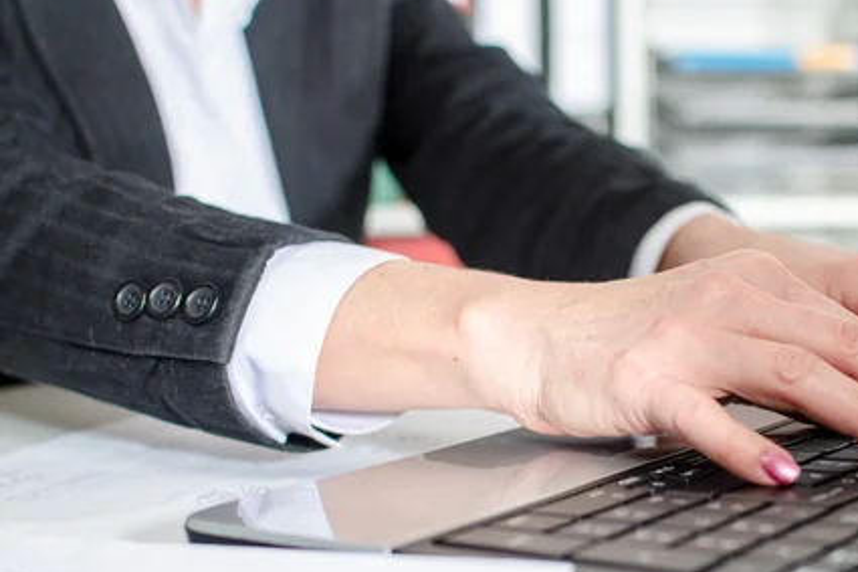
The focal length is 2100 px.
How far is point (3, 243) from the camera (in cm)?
86.8
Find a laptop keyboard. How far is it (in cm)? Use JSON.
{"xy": [796, 516], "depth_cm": 63.4}
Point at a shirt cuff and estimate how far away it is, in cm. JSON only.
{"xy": [297, 340], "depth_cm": 80.1}
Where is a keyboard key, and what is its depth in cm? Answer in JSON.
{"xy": [649, 558], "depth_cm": 59.9}
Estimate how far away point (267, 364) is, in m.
0.804
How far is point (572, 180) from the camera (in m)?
1.169
